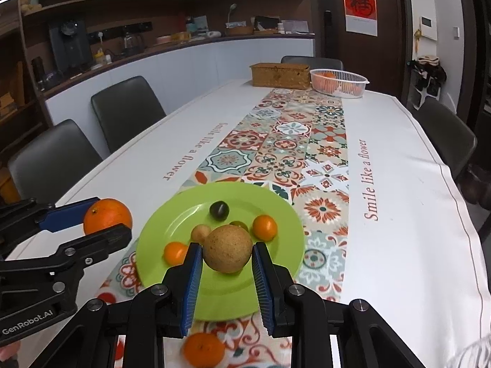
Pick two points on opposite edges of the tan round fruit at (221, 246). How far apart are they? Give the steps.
True size ~ 2.5 cm
Edge pixels: (204, 242), (250, 254)
Size in pixels = sqrt((250 - 204)**2 + (254 - 242)**2) = 48 px
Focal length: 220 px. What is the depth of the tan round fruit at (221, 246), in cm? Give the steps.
Depth = focal length * true size / size in pixels = 220 * 2.5 / 48 = 11.5 cm
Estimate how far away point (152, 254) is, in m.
0.267
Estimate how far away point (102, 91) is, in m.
0.868
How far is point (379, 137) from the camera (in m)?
0.463
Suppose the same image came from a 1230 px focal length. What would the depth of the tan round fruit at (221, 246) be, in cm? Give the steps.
Depth = focal length * true size / size in pixels = 1230 * 2.5 / 48 = 64.1 cm
